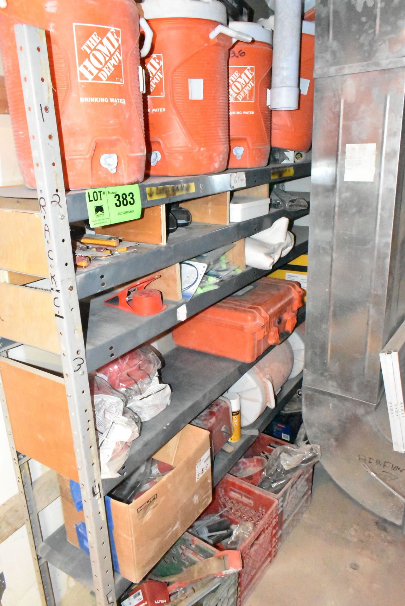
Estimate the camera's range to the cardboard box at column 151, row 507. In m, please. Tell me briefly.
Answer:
Depth: 1.52 m.
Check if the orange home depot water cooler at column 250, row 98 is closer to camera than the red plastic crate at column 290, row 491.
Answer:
Yes
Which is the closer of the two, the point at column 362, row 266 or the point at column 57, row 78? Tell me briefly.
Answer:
The point at column 57, row 78, I think.
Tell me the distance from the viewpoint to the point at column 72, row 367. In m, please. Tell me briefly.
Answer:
1.29 m, roughly.
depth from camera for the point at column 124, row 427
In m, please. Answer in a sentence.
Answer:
The point at column 124, row 427 sits about 1.44 m away.
